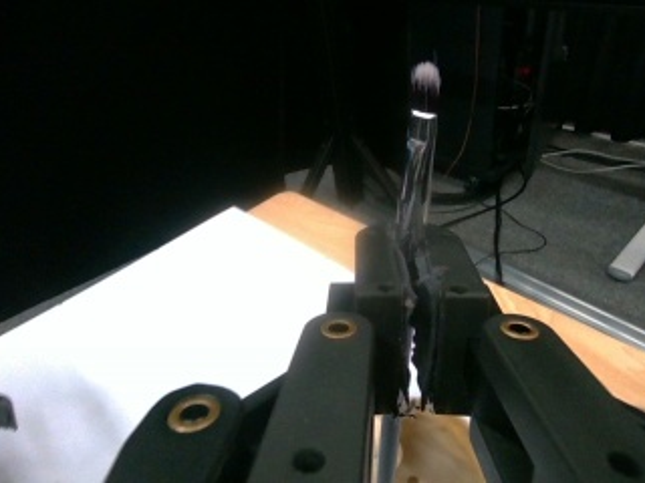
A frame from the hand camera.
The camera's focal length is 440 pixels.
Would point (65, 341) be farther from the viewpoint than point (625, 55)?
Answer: No.
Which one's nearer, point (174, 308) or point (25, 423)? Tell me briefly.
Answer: Point (25, 423) is in front.
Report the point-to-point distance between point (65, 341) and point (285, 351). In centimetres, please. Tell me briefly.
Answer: Best guess: 24.3 cm.
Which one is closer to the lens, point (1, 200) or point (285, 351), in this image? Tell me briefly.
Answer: Point (285, 351) is the nearer one.
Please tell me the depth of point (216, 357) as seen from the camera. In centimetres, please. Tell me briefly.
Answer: The camera is 43.7 cm from point (216, 357).
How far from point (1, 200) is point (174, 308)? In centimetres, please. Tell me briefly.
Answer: About 64.2 cm apart.
